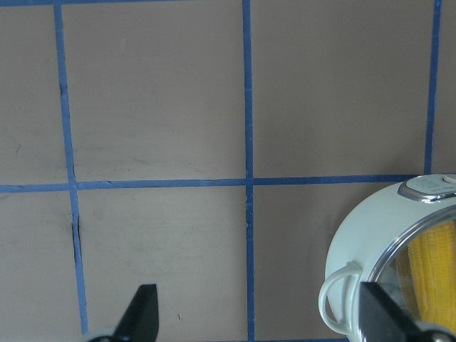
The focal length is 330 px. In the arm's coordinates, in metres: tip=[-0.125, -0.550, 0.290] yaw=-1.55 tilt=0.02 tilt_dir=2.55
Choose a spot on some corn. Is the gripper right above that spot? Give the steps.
Corn: at (432, 249)
Where the gripper would land: (241, 188)
Offset right in the image: about 0.208 m
Offset up in the image: about -0.053 m
Image right, in the arm's axes = (cos(yaw), sin(yaw)) = (cos(-1.55), sin(-1.55)) = (0.021, -1.000)
Image up, in the arm's axes = (-sin(yaw), cos(yaw)) = (1.000, 0.021)
Move = offset right * image right + offset up * image up = 0.208 * (0.021, -1.000) + (-0.053) * (1.000, 0.021) = (-0.049, -0.209) m
Target = tip + move = (-0.125, -0.550) + (-0.049, -0.209) = (-0.174, -0.759) m
Length of the move = sqrt((-0.049)^2 + (-0.209)^2) = 0.215 m
Lined up (within 0.02 m)? 0.215 >= 0.02, so no
